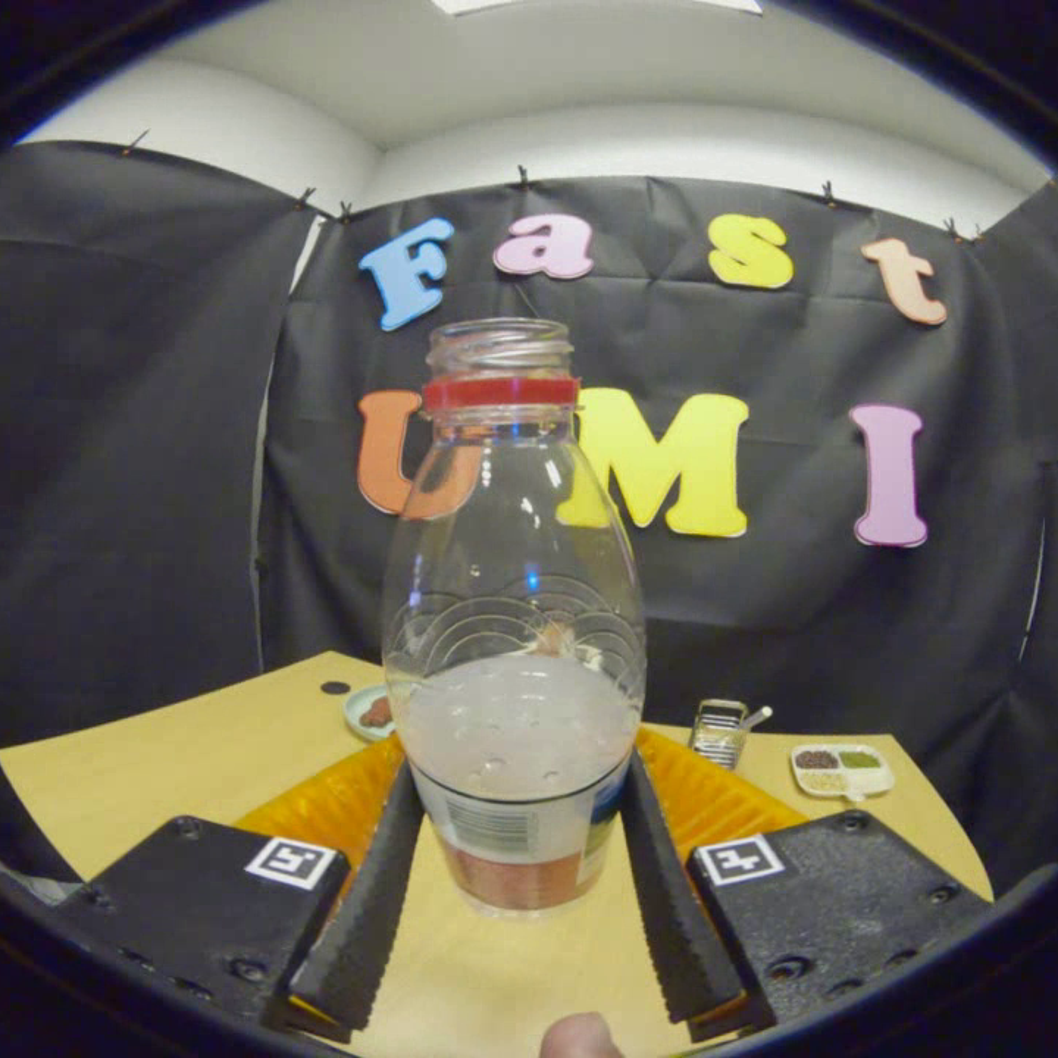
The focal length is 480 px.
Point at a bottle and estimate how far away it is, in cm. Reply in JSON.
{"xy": [513, 651], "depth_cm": 8.6}
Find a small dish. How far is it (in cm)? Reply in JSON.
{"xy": [363, 695], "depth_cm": 71.3}
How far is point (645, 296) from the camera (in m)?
0.87
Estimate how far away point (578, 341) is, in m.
0.91
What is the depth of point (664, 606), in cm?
80.0
